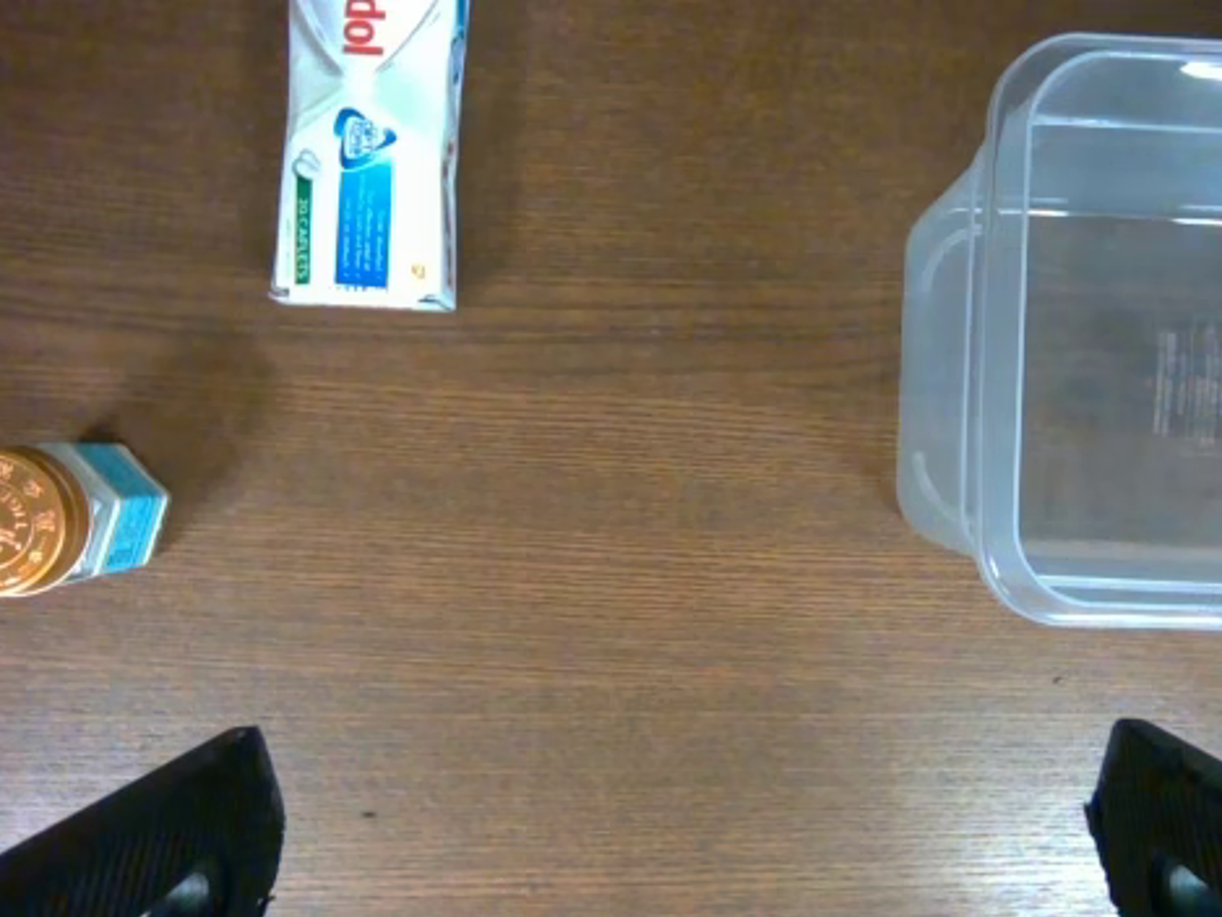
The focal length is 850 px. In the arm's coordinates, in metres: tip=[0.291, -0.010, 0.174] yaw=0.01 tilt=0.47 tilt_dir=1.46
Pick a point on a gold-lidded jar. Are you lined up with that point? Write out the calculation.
Gold-lidded jar: pixel (1, 517)
Where the gripper would land: (657, 578)
Gap right in the image ≈ -0.169 m
Gap up in the image ≈ 0.021 m
Image right, in the arm's axes = (cos(yaw), sin(yaw)) = (cos(0.01), sin(0.01)) = (1.000, 0.010)
Image up, in the arm's axes = (-sin(yaw), cos(yaw)) = (-0.010, 1.000)
Move = gap right · image right + gap up · image up = -0.169 · (1.000, 0.010) + 0.021 · (-0.010, 1.000) = (-0.169, 0.019) m
Target = tip + move = (0.291, -0.010) + (-0.169, 0.019) = (0.122, 0.009) m
Length of the move = √((-0.169)² + 0.019²) = 0.170 m
Lined up (within 0.02 m)? 0.170 ≥ 0.02, so no
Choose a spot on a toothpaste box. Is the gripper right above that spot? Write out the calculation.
Toothpaste box: pixel (366, 230)
Where the gripper would land: (657, 578)
Gap right in the image ≈ -0.085 m
Gap up in the image ≈ 0.102 m
Image right, in the arm's axes = (cos(yaw), sin(yaw)) = (cos(0.01), sin(0.01)) = (1.000, 0.010)
Image up, in the arm's axes = (-sin(yaw), cos(yaw)) = (-0.010, 1.000)
Move = gap right · image right + gap up · image up = -0.085 · (1.000, 0.010) + 0.102 · (-0.010, 1.000) = (-0.086, 0.101) m
Target = tip + move = (0.291, -0.010) + (-0.086, 0.101) = (0.205, 0.091) m
Length of the move = √((-0.086)² + 0.101²) = 0.133 m
Lined up (within 0.02 m)? 0.133 ≥ 0.02, so no
